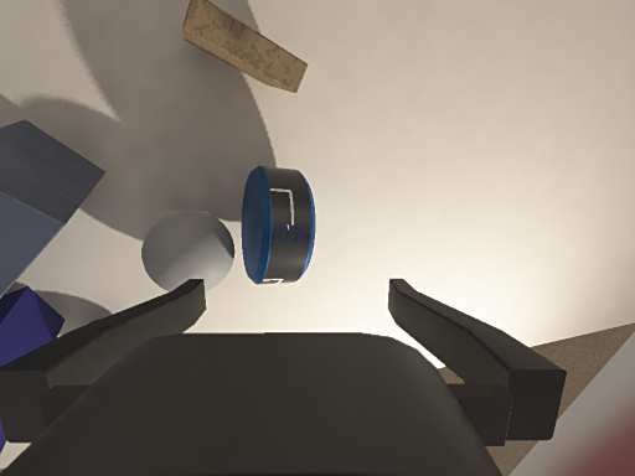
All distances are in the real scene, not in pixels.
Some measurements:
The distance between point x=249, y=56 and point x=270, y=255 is 4 inches.
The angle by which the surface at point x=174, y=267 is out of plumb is 68 degrees.
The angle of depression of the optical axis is 54 degrees.
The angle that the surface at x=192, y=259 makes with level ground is 22 degrees.
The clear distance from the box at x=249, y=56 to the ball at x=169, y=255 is 4 inches.
